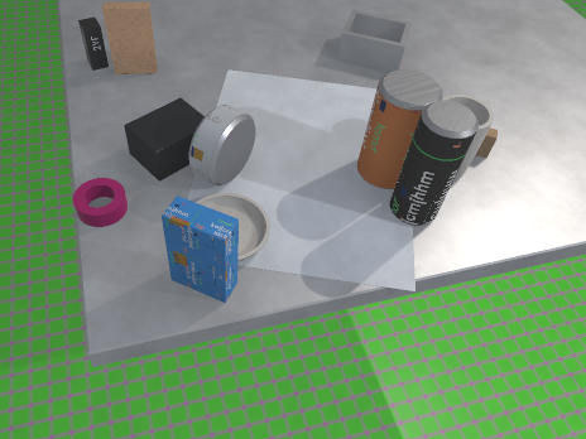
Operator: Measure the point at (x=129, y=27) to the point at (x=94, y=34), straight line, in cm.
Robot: 5.4 centimetres.
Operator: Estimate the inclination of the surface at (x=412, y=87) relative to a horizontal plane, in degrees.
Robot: 0°.
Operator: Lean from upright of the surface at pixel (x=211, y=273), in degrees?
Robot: 0°.
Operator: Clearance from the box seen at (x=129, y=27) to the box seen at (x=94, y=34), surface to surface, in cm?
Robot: 1.1 centimetres.
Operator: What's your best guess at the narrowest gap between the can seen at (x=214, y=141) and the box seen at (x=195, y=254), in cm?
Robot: 8.7 centimetres.
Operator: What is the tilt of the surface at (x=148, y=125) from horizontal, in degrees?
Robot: 0°.
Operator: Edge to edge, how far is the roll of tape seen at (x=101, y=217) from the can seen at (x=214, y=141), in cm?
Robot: 7.5 centimetres.
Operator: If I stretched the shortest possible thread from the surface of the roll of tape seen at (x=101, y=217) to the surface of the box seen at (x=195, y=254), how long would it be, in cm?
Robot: 9.0 centimetres.
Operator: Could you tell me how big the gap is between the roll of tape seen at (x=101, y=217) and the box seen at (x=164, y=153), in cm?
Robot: 4.3 centimetres.
